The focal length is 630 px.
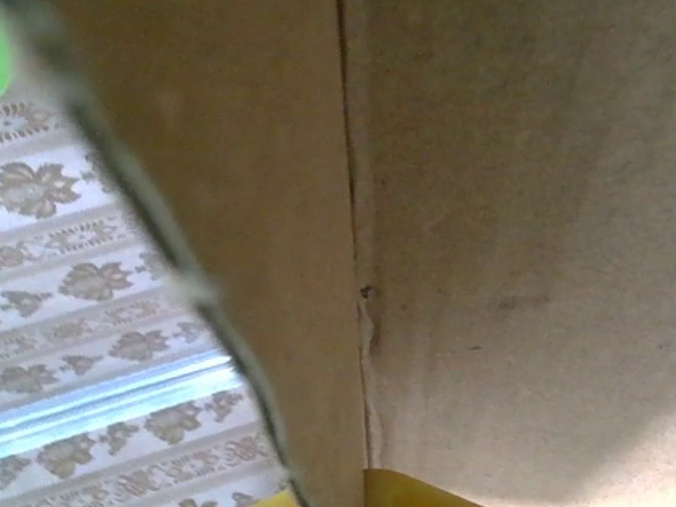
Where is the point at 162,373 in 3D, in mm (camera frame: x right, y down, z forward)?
(-223, 153, 798)

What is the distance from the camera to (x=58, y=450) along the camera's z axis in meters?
0.782

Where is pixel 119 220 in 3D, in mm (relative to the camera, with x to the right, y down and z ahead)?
(-200, -30, 579)

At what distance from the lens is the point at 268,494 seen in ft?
2.423

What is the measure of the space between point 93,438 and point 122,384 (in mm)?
78

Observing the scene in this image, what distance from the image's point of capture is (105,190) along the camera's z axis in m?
0.545

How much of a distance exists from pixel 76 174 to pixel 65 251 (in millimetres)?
102

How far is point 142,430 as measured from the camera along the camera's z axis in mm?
791

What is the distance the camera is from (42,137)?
1.582 ft

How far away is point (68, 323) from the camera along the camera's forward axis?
2.219 ft

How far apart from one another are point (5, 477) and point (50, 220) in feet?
1.320

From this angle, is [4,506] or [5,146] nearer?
[5,146]

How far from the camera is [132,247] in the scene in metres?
0.615

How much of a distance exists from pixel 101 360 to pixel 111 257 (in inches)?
7.65

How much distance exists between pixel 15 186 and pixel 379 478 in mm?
512

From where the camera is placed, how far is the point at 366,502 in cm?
7.8

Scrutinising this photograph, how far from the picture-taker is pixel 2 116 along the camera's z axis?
45.8 centimetres

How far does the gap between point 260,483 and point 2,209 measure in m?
0.426

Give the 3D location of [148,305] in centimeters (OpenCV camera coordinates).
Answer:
(-21.0, 5.8, 69.7)

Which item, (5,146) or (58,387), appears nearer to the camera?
(5,146)
